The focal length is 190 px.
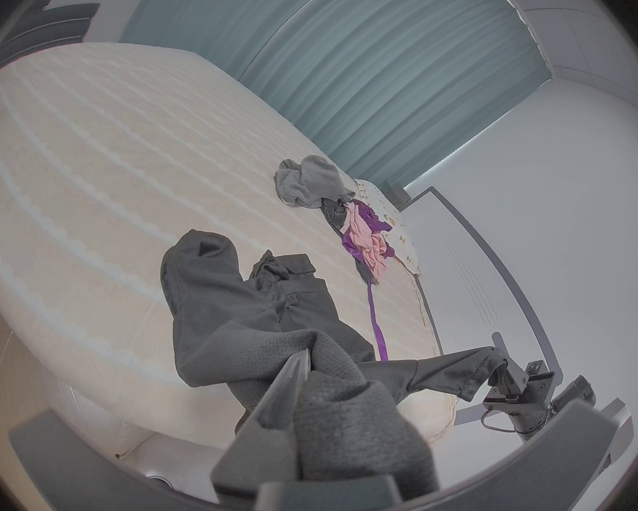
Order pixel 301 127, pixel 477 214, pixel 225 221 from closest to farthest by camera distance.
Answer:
pixel 225 221, pixel 477 214, pixel 301 127

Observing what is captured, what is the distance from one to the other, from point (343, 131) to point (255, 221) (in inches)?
57.15

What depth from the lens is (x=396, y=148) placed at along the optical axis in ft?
4.850

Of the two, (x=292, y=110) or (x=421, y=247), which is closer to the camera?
(x=421, y=247)

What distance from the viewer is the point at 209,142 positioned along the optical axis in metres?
0.371

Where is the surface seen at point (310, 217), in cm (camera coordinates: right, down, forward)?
(-2.4, -10.6, 53.0)

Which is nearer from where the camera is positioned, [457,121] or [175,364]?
[175,364]

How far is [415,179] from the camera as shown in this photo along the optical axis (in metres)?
1.638

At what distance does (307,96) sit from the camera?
48.12 inches

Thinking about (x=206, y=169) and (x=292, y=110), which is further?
(x=292, y=110)

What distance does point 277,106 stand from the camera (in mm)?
1277

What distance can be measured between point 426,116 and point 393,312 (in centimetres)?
162.5

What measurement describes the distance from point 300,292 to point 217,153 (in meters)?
0.367

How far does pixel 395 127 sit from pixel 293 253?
1.590m

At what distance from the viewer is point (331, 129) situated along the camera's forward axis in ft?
4.567

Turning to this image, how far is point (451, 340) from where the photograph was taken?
2.288ft

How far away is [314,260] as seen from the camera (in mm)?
428

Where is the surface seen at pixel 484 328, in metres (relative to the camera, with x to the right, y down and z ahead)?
(0.696, 0.301, 0.611)

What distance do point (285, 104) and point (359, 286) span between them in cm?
154.6

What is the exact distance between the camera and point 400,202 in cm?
150.8

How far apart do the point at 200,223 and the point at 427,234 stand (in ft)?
4.117

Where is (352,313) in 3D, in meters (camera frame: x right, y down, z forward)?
(0.077, 0.133, 0.423)

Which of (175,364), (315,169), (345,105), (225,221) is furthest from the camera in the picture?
(345,105)
